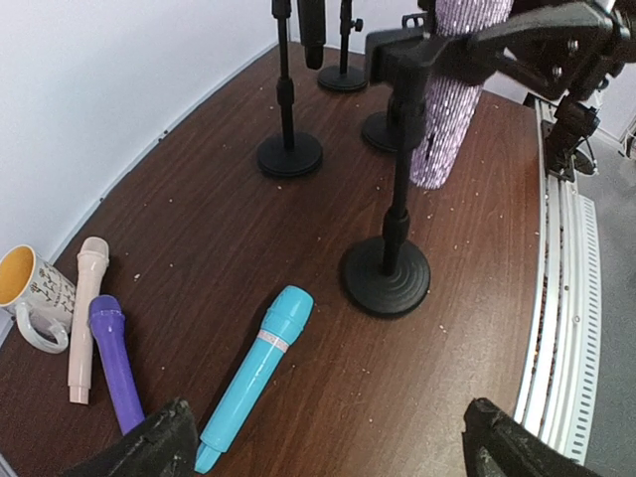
Q: Would a left-to-right scan of this photo reach the black microphone near x=312, y=47 before the glittery purple microphone near x=451, y=99?
A: yes
Q: Which side of the blue microphone near x=285, y=320 needs a block so the glittery purple microphone near x=451, y=99 can't slide sideways into it, right or left, from the camera's view?
A: right
Q: Rotate this image 180 degrees: would the glittery purple microphone near x=451, y=99 then appear lower than the blue microphone near x=285, y=320?
A: yes
Q: If an editor dragged the two together until they overlapped, respecting occlusion by depth, which of the glittery purple microphone near x=451, y=99 or the black microphone near x=312, y=47 would get covered?
A: the black microphone
Q: Reading the photo as a north-up map, which of the blue microphone near x=285, y=320 or the black microphone near x=312, y=47 would you reach first when walking in from its southern edge?
A: the blue microphone
Q: Suppose a sound pulse were emitted from the camera. Which would it hit sooner, the blue microphone near x=285, y=320 or the glittery purple microphone near x=451, y=99?
A: the glittery purple microphone
